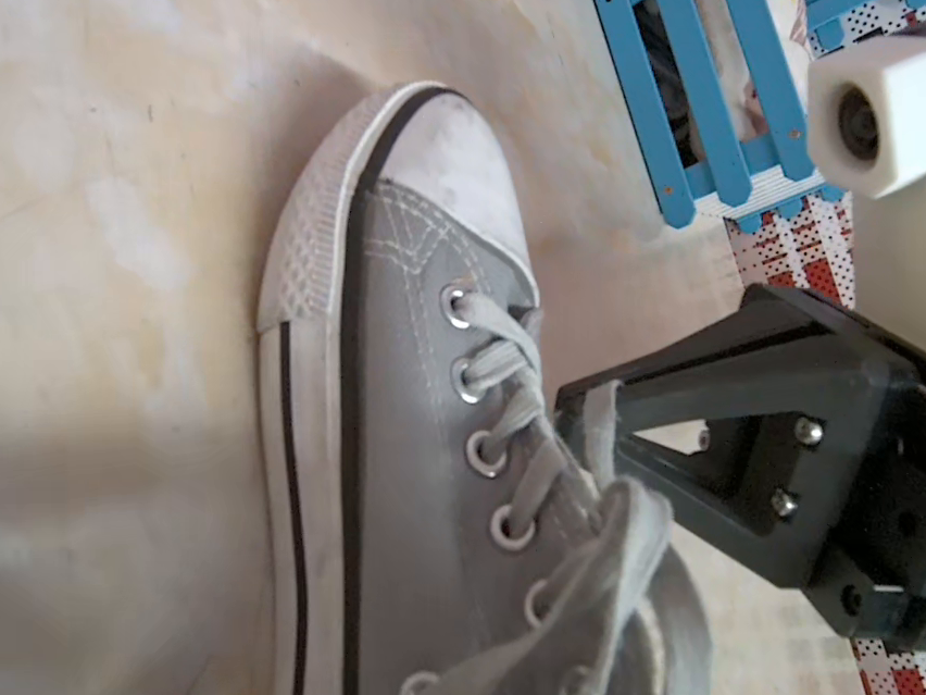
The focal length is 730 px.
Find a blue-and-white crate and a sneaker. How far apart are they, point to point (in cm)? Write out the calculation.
Blue-and-white crate: at (759, 173), depth ≈ 47.7 cm
Sneaker: at (491, 622), depth ≈ 13.6 cm
Gap in the image plane ≈ 25.8 cm
Depth gap = 47.7 - 13.6 = 34.1 cm
Total distance = sqrt(gap in the image plane^2 + depth gap^2) = sqrt(25.8^2 + 34.1^2) = 42.8 cm
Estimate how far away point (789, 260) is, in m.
0.737
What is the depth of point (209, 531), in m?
0.145
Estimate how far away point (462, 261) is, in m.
0.174
